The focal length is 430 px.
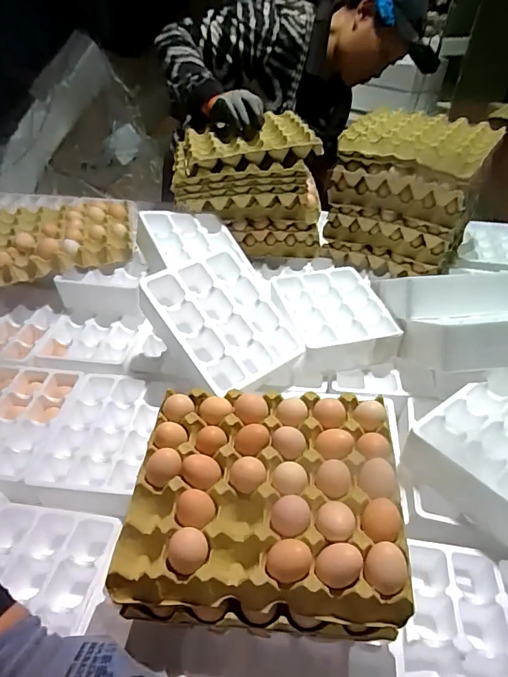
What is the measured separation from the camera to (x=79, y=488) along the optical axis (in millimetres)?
598

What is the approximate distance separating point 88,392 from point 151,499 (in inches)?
14.98

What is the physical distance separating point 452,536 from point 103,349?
709 mm

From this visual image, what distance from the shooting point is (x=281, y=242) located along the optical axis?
1104 millimetres

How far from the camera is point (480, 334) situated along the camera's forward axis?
632 millimetres

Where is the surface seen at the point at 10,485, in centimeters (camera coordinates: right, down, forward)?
(-36.3, 22.2, 60.9)

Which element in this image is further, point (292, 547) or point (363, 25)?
point (363, 25)

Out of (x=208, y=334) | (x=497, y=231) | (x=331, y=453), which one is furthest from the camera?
(x=497, y=231)

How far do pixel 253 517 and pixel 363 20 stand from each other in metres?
1.227

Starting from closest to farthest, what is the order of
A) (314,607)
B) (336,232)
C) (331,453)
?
(314,607) → (331,453) → (336,232)

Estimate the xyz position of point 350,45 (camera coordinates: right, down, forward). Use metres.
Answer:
(0.242, -0.721, 1.216)

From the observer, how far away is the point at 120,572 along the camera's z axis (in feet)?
1.264

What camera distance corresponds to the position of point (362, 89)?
2.600m

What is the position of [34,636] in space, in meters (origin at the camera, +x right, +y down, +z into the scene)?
(-0.198, 0.267, 0.342)

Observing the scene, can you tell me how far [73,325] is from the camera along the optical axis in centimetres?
93.2

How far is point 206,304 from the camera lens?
777 mm

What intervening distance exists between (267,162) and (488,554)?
32.64 inches

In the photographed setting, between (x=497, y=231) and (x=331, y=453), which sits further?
(x=497, y=231)

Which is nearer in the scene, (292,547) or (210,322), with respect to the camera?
(292,547)

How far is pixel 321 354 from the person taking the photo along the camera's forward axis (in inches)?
29.45

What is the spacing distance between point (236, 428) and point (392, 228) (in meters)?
0.679

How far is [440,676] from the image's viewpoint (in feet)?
1.410

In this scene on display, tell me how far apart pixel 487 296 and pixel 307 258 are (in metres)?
0.471
